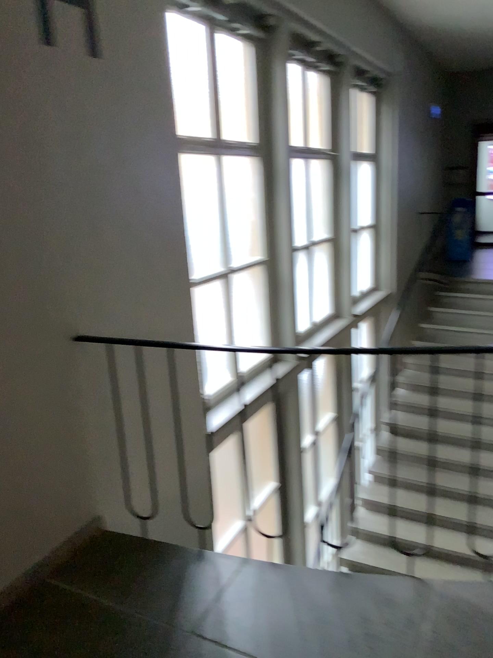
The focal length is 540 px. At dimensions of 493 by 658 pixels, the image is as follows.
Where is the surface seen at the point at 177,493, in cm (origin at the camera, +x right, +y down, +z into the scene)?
(-39, 98, 310)

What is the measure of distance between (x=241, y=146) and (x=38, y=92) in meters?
2.21

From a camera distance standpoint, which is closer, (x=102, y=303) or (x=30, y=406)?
(x=30, y=406)

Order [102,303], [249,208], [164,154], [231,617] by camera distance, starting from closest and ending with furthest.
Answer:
[231,617] → [102,303] → [164,154] → [249,208]

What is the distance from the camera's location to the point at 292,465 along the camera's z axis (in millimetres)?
4910

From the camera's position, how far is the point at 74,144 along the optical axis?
7.38 ft

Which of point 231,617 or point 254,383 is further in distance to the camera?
point 254,383

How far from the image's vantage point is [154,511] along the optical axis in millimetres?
2912

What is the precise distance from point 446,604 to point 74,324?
70.6 inches

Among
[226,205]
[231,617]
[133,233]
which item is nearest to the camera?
[231,617]

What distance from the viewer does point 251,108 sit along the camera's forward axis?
4215 millimetres

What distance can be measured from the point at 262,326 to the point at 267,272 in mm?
454

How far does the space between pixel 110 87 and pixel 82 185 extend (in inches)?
19.3

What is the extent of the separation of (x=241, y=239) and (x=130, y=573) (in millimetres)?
2627

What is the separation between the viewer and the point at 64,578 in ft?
7.08

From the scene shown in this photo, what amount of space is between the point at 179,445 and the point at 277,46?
316 cm

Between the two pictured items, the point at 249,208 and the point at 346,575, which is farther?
the point at 249,208

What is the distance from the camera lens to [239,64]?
13.2 feet

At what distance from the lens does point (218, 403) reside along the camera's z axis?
3.83m

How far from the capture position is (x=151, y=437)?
9.27 feet

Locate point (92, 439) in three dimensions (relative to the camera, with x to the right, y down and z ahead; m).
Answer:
(-0.69, 0.53, 2.47)

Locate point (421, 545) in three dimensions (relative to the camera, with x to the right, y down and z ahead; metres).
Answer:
(0.67, 0.85, 2.08)

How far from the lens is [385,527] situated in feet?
6.90
